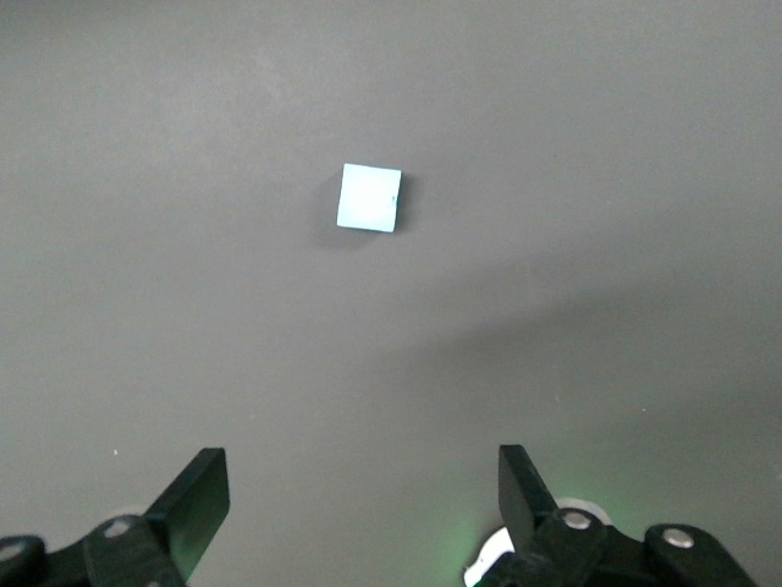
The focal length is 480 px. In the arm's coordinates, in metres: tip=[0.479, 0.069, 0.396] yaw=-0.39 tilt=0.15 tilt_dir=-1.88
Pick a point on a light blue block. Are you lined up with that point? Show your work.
Light blue block: pixel (370, 188)
Where the gripper would land: (381, 272)
Offset right in the image ≈ -0.008 m
Offset up in the image ≈ 0.096 m
Image right, in the arm's axes = (cos(yaw), sin(yaw)) = (cos(-0.39), sin(-0.39)) = (0.925, -0.380)
Image up, in the arm's axes = (-sin(yaw), cos(yaw)) = (0.380, 0.925)
Move = offset right × image right + offset up × image up = -0.008 × (0.925, -0.380) + 0.096 × (0.380, 0.925) = (0.029, 0.092) m
Target = tip + move = (0.479, 0.069) + (0.029, 0.092) = (0.508, 0.161) m
Distance to move = √(0.029² + 0.092²) = 0.096 m
Lined up (within 0.02 m)? 0.096 ≥ 0.02, so no
